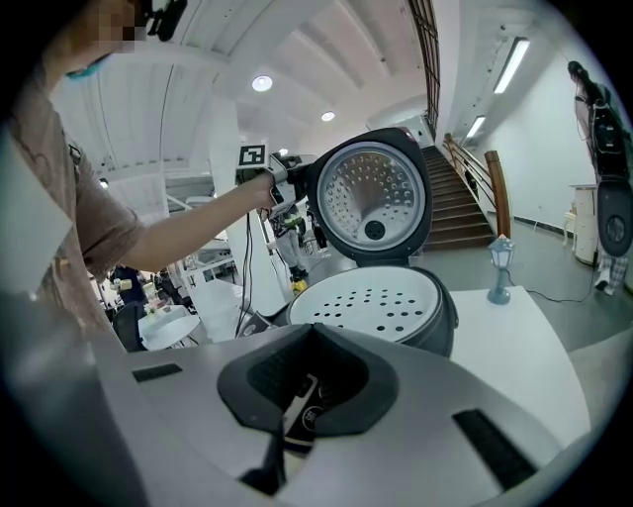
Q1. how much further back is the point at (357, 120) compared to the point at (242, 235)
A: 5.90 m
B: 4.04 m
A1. B

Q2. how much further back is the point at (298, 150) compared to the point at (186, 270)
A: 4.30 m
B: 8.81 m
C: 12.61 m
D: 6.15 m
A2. D

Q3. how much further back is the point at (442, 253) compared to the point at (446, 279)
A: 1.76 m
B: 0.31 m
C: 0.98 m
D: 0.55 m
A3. D

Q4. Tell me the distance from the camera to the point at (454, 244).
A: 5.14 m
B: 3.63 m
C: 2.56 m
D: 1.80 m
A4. D

